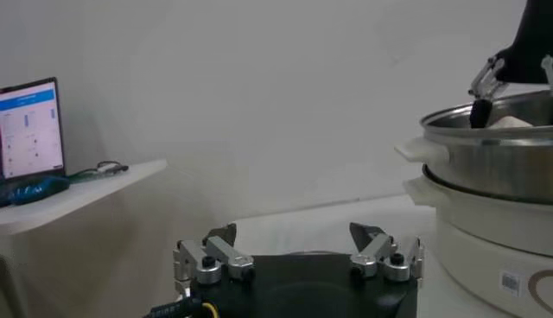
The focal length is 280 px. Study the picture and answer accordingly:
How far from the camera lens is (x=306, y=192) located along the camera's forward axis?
751 mm

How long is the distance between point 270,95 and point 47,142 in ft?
1.877

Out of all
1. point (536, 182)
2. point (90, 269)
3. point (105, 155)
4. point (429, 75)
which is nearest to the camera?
point (536, 182)

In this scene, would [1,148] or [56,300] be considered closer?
[1,148]

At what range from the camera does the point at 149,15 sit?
2.314 ft

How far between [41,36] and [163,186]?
51.3cm

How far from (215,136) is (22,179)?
0.496m

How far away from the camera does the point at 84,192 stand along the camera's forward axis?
46.5 cm

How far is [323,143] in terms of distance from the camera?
28.24 inches

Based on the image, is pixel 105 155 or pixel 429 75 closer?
pixel 429 75

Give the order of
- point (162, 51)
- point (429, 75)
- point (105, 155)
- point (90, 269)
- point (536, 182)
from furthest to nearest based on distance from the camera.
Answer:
1. point (90, 269)
2. point (105, 155)
3. point (162, 51)
4. point (429, 75)
5. point (536, 182)

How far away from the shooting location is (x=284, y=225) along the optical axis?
26.40 inches

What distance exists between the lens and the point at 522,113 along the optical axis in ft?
1.453

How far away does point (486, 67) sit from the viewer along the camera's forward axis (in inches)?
14.26

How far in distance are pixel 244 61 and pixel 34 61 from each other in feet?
1.948

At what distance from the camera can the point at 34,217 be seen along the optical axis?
36.4cm

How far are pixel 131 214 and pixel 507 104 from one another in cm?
92.0

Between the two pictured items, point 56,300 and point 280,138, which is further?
point 56,300

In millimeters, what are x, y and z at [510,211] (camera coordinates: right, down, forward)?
(230, 49, 279)

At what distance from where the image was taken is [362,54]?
0.662m

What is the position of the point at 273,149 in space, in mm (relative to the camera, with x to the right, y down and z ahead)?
(-15, -30, 737)

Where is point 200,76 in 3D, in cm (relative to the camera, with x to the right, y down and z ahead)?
(-20.0, -21.7, 72.2)

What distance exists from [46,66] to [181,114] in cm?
40.6
